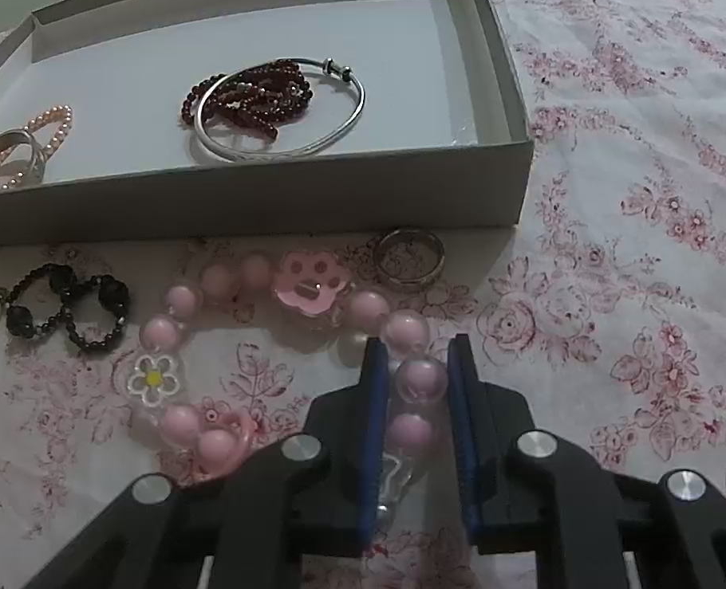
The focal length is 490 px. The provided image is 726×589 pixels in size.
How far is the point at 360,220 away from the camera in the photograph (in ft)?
0.500

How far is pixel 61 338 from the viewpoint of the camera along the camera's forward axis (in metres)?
0.150

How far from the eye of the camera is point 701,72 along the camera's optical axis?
194 mm

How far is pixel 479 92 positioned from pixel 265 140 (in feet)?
0.297

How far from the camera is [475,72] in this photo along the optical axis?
0.196 meters

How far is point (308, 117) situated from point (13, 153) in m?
0.177

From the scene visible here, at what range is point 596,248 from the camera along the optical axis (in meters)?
0.145

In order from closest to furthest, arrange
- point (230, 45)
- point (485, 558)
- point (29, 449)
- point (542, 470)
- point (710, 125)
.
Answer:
point (542, 470) < point (485, 558) < point (29, 449) < point (710, 125) < point (230, 45)

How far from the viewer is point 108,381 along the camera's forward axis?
140mm

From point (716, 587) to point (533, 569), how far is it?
6.4 centimetres

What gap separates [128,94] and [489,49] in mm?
188

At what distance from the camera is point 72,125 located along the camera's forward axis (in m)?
0.222

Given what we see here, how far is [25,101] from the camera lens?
0.251 meters

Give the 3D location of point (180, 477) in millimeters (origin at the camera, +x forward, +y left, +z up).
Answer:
(122, 50, -51)

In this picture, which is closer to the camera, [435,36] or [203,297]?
[203,297]

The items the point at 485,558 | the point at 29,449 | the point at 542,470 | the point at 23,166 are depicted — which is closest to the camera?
the point at 542,470

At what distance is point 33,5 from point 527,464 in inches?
63.90

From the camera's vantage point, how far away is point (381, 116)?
0.624 feet

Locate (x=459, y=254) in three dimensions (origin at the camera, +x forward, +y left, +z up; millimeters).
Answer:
(151, -30, 12)

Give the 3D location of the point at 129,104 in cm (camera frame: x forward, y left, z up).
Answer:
(22.2, 12.5, 9.4)

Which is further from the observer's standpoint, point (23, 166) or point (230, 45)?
point (230, 45)

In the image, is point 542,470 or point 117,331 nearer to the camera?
point 542,470

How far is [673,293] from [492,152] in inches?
2.90
